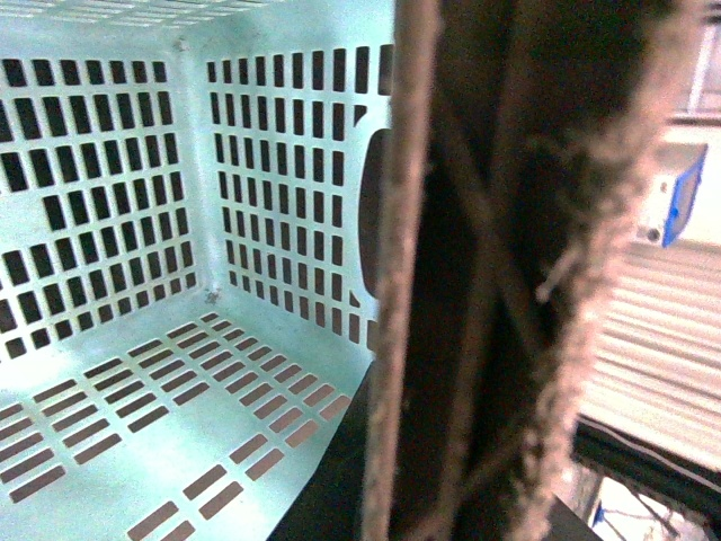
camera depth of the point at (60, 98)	0.25 metres
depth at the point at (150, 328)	0.33 metres
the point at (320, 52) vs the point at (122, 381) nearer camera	The point at (320, 52)
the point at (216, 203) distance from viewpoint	0.33 metres
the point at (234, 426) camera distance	0.27 metres
